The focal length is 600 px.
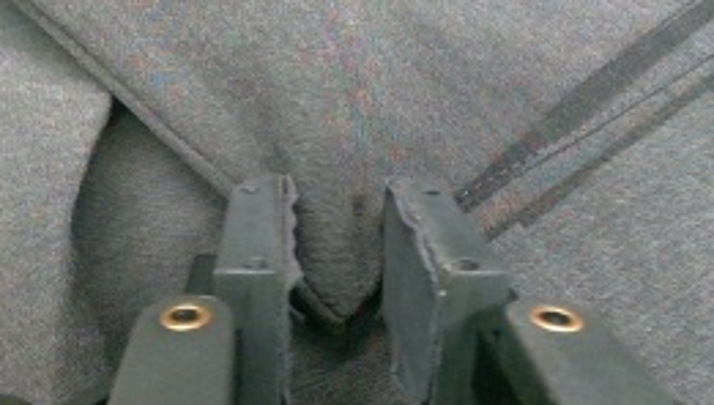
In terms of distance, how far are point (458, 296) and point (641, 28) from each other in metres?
0.089

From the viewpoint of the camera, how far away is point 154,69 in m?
0.122

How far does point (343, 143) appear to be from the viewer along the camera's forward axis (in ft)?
0.381

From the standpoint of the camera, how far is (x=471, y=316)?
7.8cm

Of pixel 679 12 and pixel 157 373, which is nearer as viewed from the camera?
pixel 157 373

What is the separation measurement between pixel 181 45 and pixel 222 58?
1.0cm

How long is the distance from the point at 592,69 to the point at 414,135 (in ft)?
0.131

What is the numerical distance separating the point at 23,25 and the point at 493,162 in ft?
0.354

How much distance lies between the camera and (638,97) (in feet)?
0.413

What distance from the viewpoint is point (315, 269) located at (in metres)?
0.107

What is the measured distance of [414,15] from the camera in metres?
0.134

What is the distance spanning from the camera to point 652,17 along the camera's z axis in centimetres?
13.6

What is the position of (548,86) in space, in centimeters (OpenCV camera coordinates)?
(3.8, -2.4, 12.6)

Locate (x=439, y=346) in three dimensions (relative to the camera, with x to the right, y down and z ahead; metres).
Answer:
(0.010, 0.019, 0.079)

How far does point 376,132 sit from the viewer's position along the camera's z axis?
4.68 inches

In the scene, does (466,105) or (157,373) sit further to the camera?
(466,105)

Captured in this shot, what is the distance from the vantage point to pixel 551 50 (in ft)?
0.428

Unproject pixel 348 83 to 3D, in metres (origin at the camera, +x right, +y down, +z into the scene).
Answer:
(-0.002, -0.024, 0.121)

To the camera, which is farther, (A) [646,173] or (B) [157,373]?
(A) [646,173]

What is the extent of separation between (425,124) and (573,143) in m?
0.028

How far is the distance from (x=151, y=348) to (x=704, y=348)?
0.294 ft
